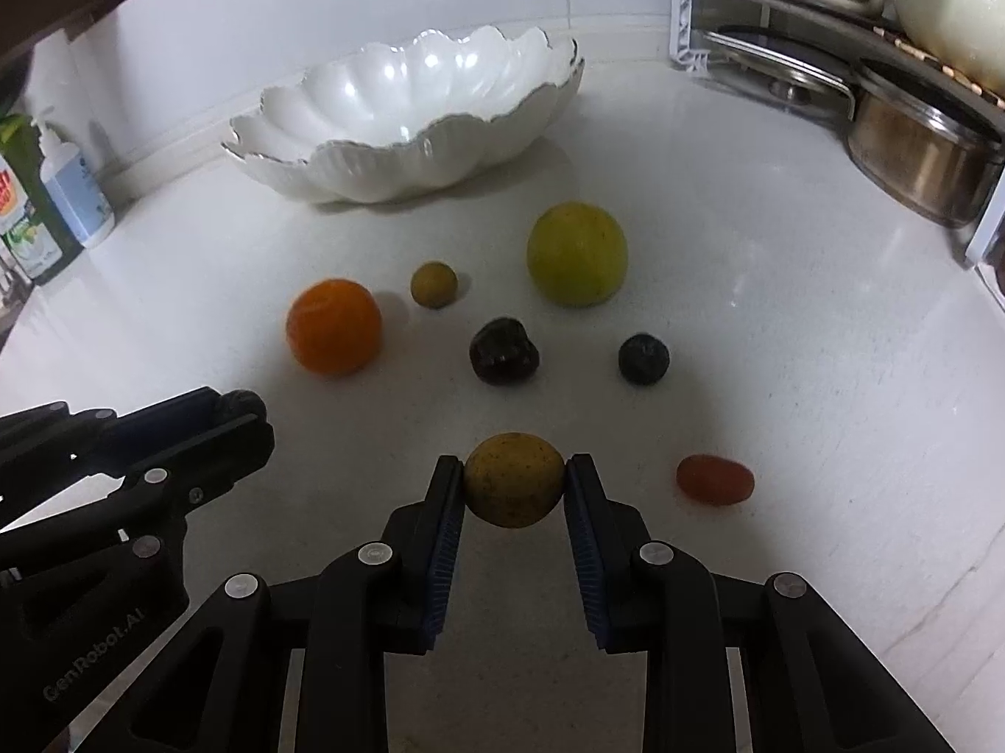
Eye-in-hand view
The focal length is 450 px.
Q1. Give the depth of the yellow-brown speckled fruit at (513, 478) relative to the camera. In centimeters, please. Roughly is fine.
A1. 11 centimeters

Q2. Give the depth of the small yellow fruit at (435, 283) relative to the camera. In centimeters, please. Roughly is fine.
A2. 21 centimeters

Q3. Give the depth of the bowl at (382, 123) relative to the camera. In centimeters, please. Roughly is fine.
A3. 38 centimeters

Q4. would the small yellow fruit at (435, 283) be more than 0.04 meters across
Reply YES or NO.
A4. NO

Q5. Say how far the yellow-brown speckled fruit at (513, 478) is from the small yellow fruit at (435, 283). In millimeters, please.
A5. 128 millimeters

